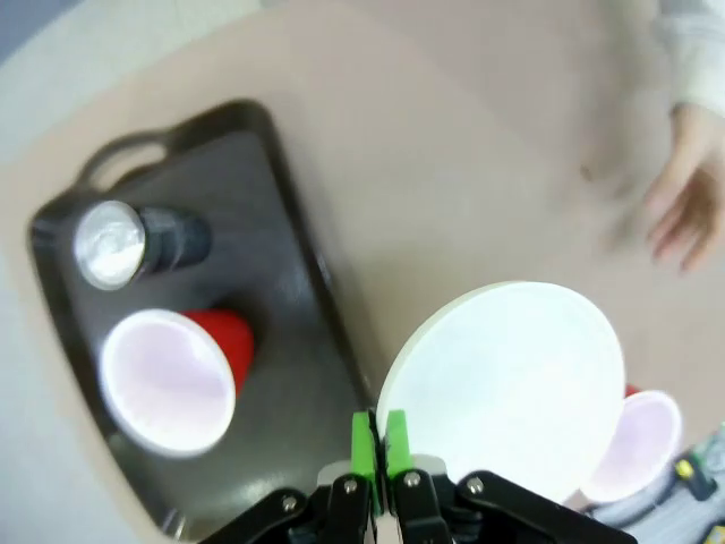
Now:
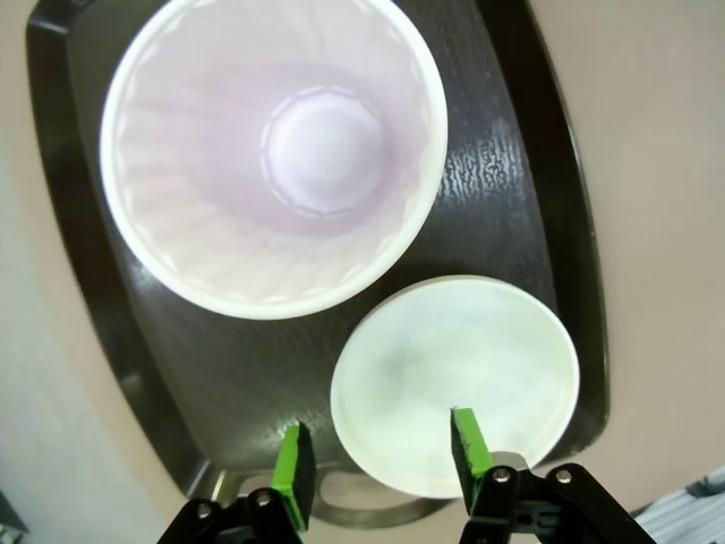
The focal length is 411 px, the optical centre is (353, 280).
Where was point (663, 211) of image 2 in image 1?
hidden
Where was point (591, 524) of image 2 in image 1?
on the gripper
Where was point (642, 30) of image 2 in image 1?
[399, 220]
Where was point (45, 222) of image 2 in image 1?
[34, 369]
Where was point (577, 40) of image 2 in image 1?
[336, 248]
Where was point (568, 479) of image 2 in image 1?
on the gripper
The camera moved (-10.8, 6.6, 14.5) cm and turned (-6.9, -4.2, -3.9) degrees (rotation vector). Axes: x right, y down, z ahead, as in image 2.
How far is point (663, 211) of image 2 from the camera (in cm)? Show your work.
Match in image 1: hidden, so can't triangulate
Estimated depth: about 20.0 cm
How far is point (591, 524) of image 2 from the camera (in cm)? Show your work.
Match in image 1: it moves with the camera, so can't triangulate
Estimated depth: about 7.2 cm
